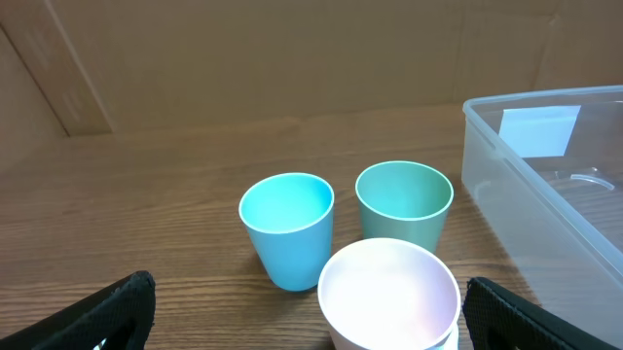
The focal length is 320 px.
(1) Hand placement for shoving the green cup near (405,192) toward the gripper: right or left side of it, from the camera's view?
Solution: Right.
(2) Bucketing x into two bins where bin 0 is the right half, which does the green cup near (405,192) fall in, column 1 or column 0?
Solution: Column 0.
(3) If the camera image were flipped horizontally, on which side of the pink cup near (387,287) would the blue cup near (286,203) appear, left or right?
Solution: Right.
(4) Which sideways nudge to the pink cup near (387,287) is the risky one with the blue cup near (286,203) nearby, left or right from the camera's view?
Solution: Left.
